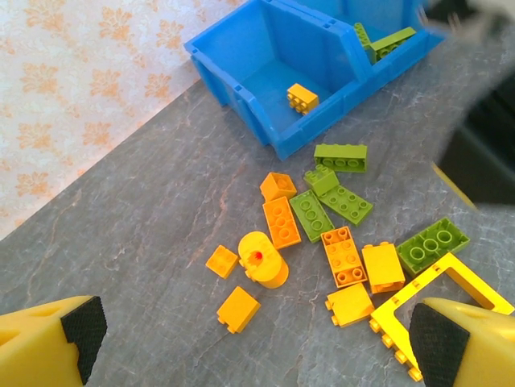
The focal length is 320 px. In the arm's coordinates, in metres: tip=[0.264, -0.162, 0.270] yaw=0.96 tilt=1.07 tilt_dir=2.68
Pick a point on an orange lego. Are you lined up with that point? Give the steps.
Orange lego: pixel (283, 229)
Spot straight below the gripper: (334, 377)
Offset right in the image ≈ -0.036 m
Offset up in the image ≈ 0.153 m
Image right, in the arm's axes = (cos(yaw), sin(yaw)) = (cos(0.96), sin(0.96)) = (0.574, 0.819)
Image up, in the arm's axes = (-sin(yaw), cos(yaw)) = (-0.819, 0.574)
Move = offset right · image right + offset up · image up = -0.036 · (0.574, 0.819) + 0.153 · (-0.819, 0.574) = (-0.146, 0.058) m
Goal = tip + move = (0.264, -0.162) + (-0.146, 0.058) = (0.118, -0.104) m
Length of the move = √((-0.146)² + 0.058²) = 0.157 m
Lined up (within 0.02 m)? 0.157 ≥ 0.02, so no
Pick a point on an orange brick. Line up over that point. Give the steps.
Orange brick: pixel (387, 277)
Spot straight below the gripper: (334, 377)
Offset right in the image ≈ 0.064 m
Offset up in the image ≈ 0.080 m
Image right, in the arm's axes = (cos(yaw), sin(yaw)) = (cos(0.96), sin(0.96)) = (0.574, 0.819)
Image up, in the arm's axes = (-sin(yaw), cos(yaw)) = (-0.819, 0.574)
Move = offset right · image right + offset up · image up = 0.064 · (0.574, 0.819) + 0.080 · (-0.819, 0.574) = (-0.029, 0.098) m
Goal = tip + move = (0.264, -0.162) + (-0.029, 0.098) = (0.235, -0.064) m
Length of the move = √((-0.029)² + 0.098²) = 0.102 m
Lined up to begin with (within 0.02 m)? 0.102 ≥ 0.02, so no
